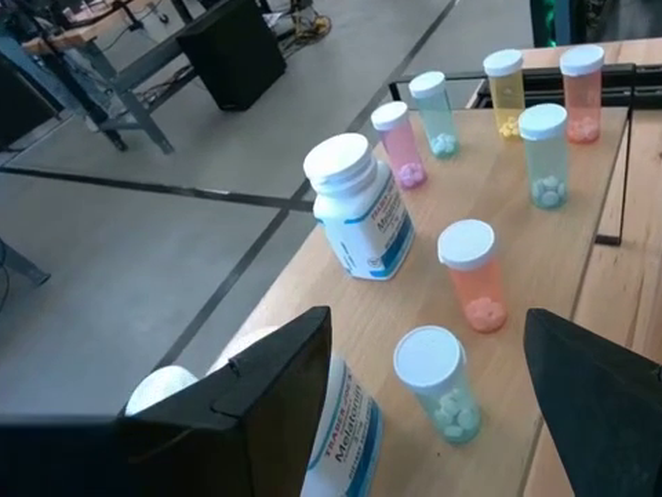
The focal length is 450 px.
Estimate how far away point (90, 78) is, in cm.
286.6
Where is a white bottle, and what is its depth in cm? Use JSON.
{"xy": [335, 431], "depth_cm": 17.3}
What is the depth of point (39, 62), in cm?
289.0
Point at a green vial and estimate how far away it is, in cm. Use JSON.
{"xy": [437, 387], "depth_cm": 16.5}
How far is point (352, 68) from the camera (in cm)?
304.0
